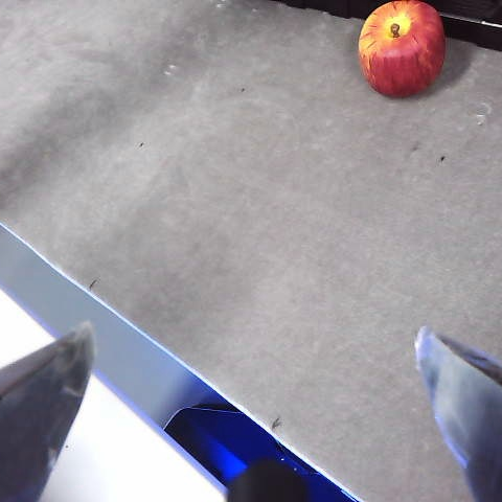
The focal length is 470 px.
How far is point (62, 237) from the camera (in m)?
0.476
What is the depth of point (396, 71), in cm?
37.8
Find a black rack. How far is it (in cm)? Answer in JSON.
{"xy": [479, 21], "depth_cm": 40.1}
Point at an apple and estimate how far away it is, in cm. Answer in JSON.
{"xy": [401, 42], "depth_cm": 36.8}
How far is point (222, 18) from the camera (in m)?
0.541
